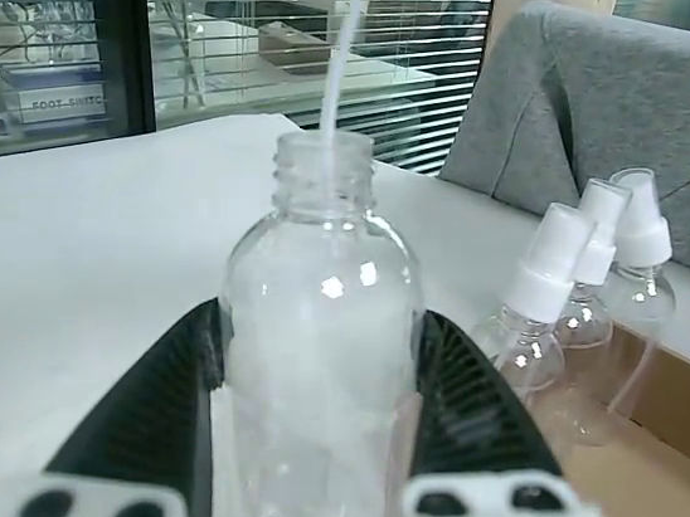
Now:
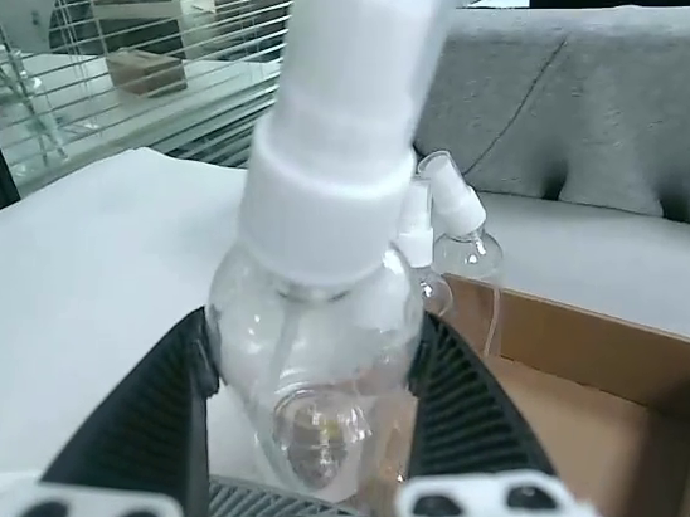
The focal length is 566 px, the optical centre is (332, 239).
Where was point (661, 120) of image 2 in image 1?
out of view
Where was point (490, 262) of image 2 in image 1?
[658, 308]
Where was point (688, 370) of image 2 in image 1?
out of view
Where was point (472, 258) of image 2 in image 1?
[639, 296]
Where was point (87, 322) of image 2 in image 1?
[196, 256]
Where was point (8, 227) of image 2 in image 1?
[139, 152]
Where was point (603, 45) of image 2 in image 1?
out of view
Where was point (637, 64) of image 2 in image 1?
out of view
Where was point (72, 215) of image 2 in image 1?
[199, 158]
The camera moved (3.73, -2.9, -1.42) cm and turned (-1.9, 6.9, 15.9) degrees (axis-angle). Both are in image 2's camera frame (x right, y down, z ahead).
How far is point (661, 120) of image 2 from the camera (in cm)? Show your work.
In image 1: out of view, so can't triangulate
Depth ≈ 40.0 cm
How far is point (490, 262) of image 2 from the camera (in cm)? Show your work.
In image 1: (658, 308)
Lens distortion: small
With the camera's turn undone = (658, 308) rotated by (1.9, -6.9, -15.9) degrees = (577, 208)
Shift in x = 577 - 490 = 87 px
Pixels from centre = 577 - 332 = 245 px
Depth = (focal length * move right - pixels from centre * move ahead) / shift = (566 * 3.73 - 245 * (-1.42)) / 87 = (2111.18 - (-347.9)) / 87 = 2459.08 / 87 = 28.3 cm
